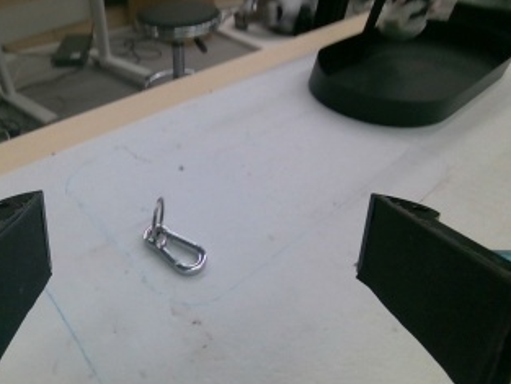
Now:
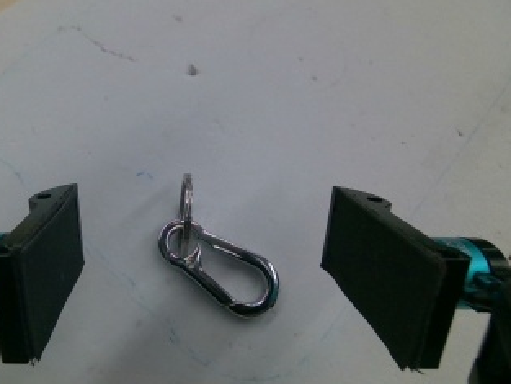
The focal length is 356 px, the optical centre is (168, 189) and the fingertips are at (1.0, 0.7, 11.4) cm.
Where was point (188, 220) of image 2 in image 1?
[159, 224]
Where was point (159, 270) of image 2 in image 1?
[142, 249]
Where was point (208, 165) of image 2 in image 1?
[179, 207]
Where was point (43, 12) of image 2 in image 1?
[109, 140]
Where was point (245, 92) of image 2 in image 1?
[208, 178]
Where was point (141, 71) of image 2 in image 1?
[153, 167]
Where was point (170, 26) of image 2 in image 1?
[173, 149]
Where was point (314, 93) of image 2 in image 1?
[247, 180]
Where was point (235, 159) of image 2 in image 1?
[195, 206]
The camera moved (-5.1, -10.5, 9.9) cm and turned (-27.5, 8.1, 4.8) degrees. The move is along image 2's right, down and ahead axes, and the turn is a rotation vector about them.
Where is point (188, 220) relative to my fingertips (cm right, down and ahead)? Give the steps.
In image 1: (159, 224)
Lens distortion: small
Corrected for the turn = (159, 224) rotated by (27.5, -8.1, -4.8) degrees = (100, 48)
Disparity in y = 48 - 220 = -172 px
Pixels from centre = 48 - 189 = -141 px
Depth = (focal length · move down - pixels from centre · move ahead) / disparity = (356 · (-10.5) - (-141) · 9.9) / (-172) = (-3738 - (-1395.9)) / (-172) = -2342.1 / (-172) = 13.6 cm
Right of the camera = (x - centre x) · depth / focal length = (188 - 168) · 13.6 / 356 = 0.8 cm
Down from the camera = (y - centre y) · depth / focal length = (220 - 189) · 13.6 / 356 = 1.2 cm
From the fingertips = (right, down, depth) - fingertips = (0.8, 1.2, 13.6) - (1.0, 0.7, 11.4) = (-0.2, 0.5, 2.2) cm
Is that point where the fingertips would close? no
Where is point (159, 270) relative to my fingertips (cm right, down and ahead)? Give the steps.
In image 1: (142, 249)
Lens distortion: small
Corrected for the turn = (142, 249) rotated by (27.5, -8.1, -4.8) degrees = (86, 78)
Disparity in y = 78 - 270 = -192 px
Pixels from centre = 78 - 189 = -111 px
Depth = (focal length · move down - pixels from centre · move ahead) / disparity = (356 · (-10.5) - (-111) · 9.9) / (-192) = (-3738 - (-1098.9)) / (-192) = -2639.1 / (-192) = 13.7 cm
Right of the camera = (x - centre x) · depth / focal length = (159 - 168) · 13.7 / 356 = -0.3 cm
Down from the camera = (y - centre y) · depth / focal length = (270 - 189) · 13.7 / 356 = 3.1 cm
From the fingertips = (right, down, depth) - fingertips = (-0.3, 3.1, 13.7) - (1.0, 0.7, 11.4) = (-1.3, 2.4, 2.3) cm
Is that point where the fingertips would close? no
